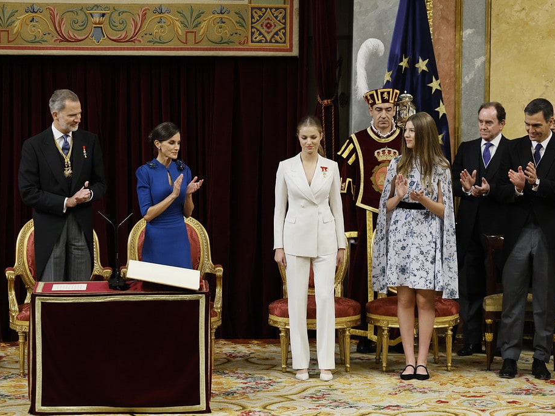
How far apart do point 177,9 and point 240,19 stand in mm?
503

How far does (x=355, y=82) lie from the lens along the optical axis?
12.3 meters

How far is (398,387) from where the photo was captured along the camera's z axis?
30.9 feet

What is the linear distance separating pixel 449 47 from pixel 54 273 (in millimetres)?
4154

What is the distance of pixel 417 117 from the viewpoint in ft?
32.1

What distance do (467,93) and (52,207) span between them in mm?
4128

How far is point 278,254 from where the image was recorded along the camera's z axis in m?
9.99

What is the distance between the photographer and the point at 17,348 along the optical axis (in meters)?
12.2

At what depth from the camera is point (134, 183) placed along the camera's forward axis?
1310cm

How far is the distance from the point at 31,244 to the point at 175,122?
2638 millimetres

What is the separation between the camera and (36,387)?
7932mm

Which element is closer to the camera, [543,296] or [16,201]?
[543,296]

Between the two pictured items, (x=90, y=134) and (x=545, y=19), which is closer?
(x=90, y=134)

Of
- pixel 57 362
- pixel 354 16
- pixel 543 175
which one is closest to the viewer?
pixel 57 362

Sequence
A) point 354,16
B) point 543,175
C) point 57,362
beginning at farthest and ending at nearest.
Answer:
point 354,16 → point 543,175 → point 57,362

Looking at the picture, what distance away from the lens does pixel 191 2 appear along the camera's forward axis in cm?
1274

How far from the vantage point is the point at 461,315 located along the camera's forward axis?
11834 millimetres

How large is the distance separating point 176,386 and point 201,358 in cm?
19

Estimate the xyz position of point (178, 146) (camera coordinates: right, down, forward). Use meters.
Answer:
(-0.61, -0.38, 10.02)

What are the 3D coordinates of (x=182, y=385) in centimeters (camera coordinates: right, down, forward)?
(-47, 89, 810)

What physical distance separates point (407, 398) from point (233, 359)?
2.60 m

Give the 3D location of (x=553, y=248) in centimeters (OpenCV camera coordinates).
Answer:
(167, 24, 981)

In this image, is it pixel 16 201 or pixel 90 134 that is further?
pixel 16 201
